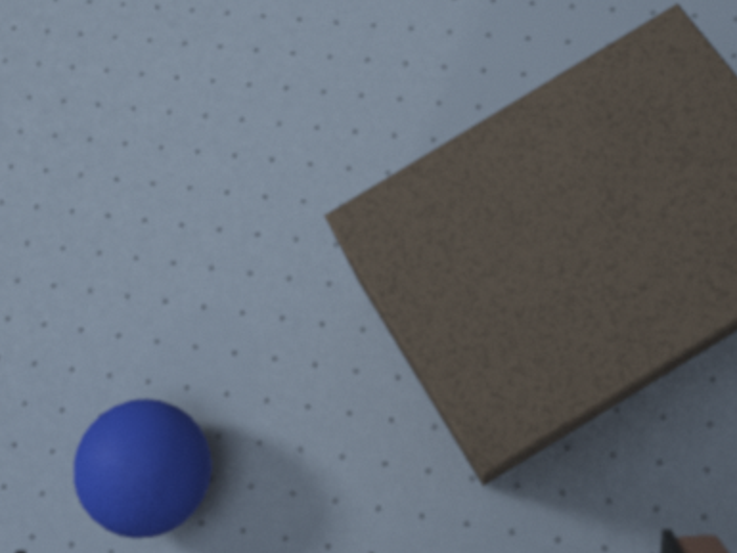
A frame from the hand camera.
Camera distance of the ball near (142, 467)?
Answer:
11.5 inches
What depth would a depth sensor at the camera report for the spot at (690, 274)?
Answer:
9.7 inches
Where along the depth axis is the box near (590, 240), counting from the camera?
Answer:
9.9 inches
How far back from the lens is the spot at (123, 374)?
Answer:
13.5 inches
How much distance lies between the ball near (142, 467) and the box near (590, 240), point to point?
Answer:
5.7 inches
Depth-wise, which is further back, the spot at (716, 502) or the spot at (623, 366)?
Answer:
the spot at (716, 502)
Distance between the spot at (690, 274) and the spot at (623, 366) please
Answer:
1.1 inches
